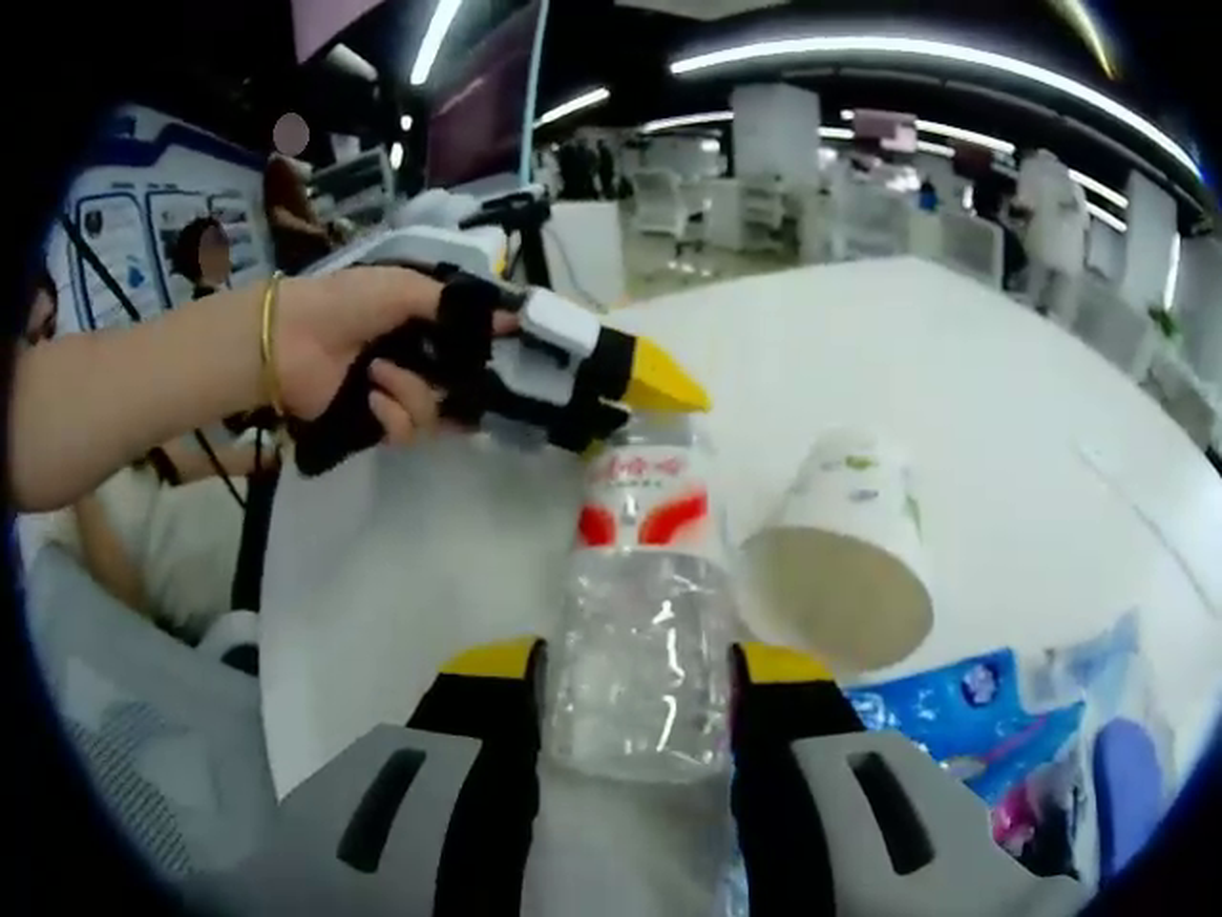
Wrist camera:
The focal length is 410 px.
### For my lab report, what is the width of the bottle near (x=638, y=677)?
5.0 cm.

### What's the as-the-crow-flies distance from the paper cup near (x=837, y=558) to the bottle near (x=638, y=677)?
6.3 cm.

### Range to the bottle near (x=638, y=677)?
9.5 cm.

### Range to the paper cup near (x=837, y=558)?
10.1 cm.

